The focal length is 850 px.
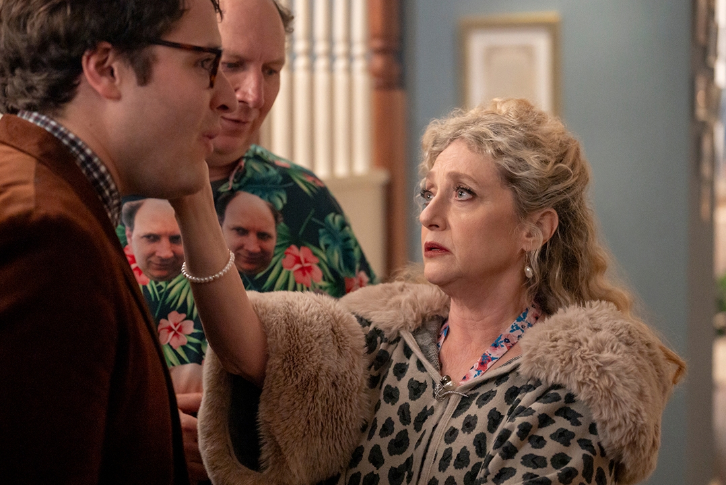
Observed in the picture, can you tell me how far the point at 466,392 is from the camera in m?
1.47

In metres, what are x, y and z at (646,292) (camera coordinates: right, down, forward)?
(1.20, 0.21, 3.64)

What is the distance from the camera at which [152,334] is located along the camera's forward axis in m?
1.11

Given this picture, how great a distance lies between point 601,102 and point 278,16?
90.7 inches

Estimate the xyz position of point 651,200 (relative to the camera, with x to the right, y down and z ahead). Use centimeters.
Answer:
(122, -18, 364)

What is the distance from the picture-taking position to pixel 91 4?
3.36 ft

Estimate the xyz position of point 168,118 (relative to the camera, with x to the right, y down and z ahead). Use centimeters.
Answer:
(-25, -16, 109)

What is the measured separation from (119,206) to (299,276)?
2.43 feet

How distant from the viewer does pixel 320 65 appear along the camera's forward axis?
3.35 meters

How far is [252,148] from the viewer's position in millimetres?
1929

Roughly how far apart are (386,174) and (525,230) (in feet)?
7.75

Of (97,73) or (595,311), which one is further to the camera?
(595,311)

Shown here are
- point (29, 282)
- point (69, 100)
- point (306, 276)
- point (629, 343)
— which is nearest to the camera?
point (29, 282)

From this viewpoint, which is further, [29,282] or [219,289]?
[219,289]

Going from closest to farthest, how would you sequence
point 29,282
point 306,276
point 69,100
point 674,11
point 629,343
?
point 29,282
point 69,100
point 629,343
point 306,276
point 674,11

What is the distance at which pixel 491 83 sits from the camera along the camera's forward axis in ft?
13.3

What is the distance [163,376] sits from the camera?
3.65ft

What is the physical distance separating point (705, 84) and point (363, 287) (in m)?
2.54

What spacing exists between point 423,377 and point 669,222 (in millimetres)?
2407

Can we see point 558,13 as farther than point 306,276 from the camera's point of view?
Yes

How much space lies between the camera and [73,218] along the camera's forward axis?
3.14ft

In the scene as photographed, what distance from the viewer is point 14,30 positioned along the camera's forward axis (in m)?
1.05

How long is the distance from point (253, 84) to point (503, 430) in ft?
2.83
